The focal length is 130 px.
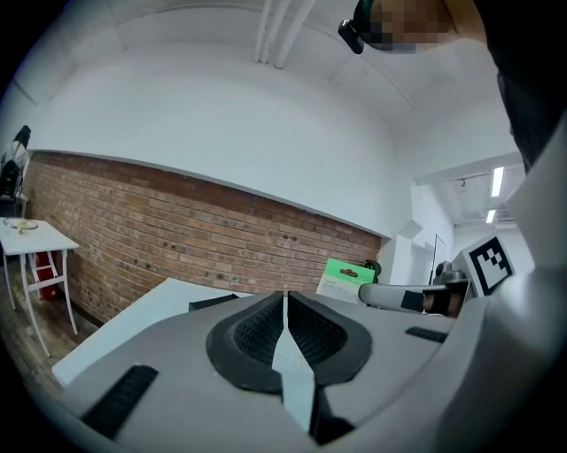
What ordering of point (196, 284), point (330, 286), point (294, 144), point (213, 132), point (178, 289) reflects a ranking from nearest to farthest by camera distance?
1. point (330, 286)
2. point (178, 289)
3. point (213, 132)
4. point (196, 284)
5. point (294, 144)

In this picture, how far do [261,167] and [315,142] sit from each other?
0.495 metres

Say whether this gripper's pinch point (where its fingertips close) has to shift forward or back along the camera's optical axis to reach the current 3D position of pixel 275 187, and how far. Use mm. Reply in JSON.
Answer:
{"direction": "forward", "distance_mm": 679}

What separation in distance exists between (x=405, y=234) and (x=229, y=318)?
1788mm

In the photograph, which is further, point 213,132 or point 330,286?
point 213,132

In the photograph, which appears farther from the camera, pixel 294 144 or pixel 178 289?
pixel 294 144

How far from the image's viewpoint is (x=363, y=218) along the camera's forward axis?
1041mm

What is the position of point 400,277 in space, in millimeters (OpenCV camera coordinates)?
(1301, 578, 1162)

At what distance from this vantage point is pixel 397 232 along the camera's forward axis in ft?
3.794

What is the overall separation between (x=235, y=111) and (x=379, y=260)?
1890 millimetres

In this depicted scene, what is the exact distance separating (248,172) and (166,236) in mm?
652

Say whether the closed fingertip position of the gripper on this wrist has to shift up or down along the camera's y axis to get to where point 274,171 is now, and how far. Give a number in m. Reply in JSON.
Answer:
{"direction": "up", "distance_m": 0.392}

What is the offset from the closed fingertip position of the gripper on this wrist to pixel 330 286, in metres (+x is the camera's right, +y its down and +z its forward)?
(0.058, 0.033, 0.067)

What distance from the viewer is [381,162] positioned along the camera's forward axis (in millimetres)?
1215

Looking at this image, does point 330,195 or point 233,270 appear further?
point 330,195

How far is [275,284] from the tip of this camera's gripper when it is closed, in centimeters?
86.8

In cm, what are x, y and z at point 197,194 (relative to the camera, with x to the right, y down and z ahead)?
(-55.6, -20.3, 75.2)

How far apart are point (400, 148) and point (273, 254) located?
2.102 m

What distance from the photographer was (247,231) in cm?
85.4

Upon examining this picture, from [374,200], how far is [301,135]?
866mm

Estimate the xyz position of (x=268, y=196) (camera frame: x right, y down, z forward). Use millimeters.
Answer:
(-97, -181, 816)

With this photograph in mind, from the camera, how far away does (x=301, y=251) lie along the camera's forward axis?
978 mm

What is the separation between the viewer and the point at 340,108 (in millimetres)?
1061

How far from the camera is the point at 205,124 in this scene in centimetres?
64.6

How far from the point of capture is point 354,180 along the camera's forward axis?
1025mm

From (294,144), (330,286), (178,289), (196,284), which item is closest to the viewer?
(330,286)

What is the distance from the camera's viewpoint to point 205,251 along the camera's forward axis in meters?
0.755
